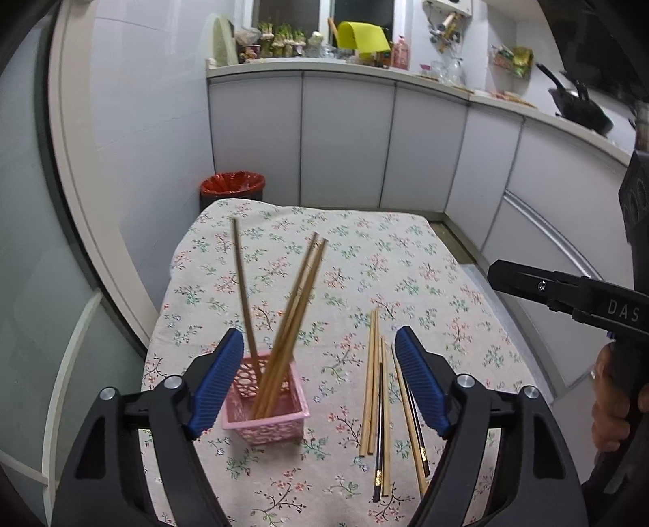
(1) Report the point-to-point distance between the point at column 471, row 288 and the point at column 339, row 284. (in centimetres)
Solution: Approx. 27.7 centimeters
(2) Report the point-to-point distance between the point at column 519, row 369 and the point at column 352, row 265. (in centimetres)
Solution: Approx. 37.8 centimeters
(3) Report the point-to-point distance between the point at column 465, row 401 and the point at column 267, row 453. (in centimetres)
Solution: Approx. 25.7 centimeters
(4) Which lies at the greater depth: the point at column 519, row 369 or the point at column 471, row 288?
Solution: The point at column 471, row 288
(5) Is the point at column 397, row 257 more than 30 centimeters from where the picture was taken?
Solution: Yes
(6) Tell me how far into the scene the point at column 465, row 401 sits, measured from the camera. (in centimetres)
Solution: Approx. 6.1 centimeters
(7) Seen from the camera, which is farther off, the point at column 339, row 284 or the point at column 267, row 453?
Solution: The point at column 339, row 284
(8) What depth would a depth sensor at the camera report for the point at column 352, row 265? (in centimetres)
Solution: Approx. 48.9 centimeters
